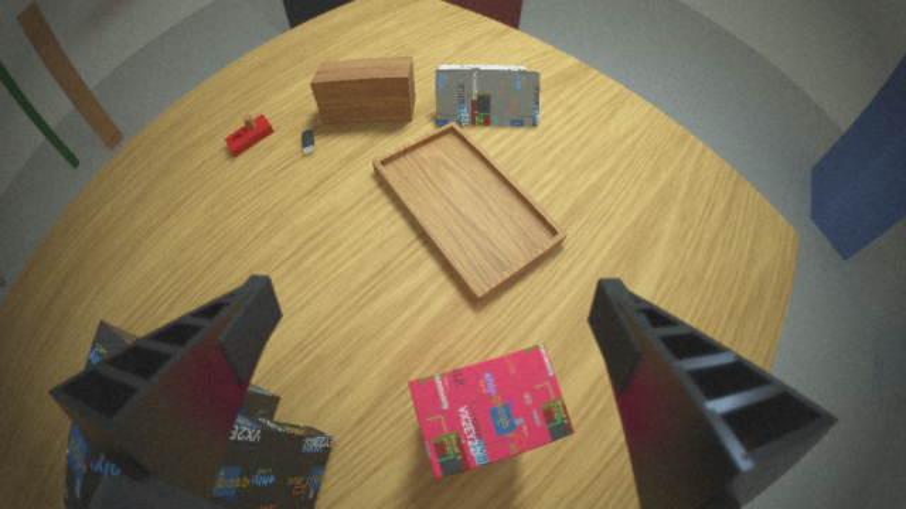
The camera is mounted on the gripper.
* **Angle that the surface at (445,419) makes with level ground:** 0°
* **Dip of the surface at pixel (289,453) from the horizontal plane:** 76°
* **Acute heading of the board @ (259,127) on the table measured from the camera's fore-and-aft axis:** 47°
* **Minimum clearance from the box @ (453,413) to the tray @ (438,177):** 3 inches
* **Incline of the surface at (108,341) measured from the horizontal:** 0°
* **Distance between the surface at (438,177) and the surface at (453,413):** 11 inches
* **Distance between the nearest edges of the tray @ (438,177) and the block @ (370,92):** 2 inches
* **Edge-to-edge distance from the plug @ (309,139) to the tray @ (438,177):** 4 inches
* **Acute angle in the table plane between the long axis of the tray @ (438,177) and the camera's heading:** 37°
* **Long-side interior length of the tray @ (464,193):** 7 inches
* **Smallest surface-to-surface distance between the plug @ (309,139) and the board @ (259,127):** 2 inches
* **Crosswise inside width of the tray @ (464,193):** 4 inches
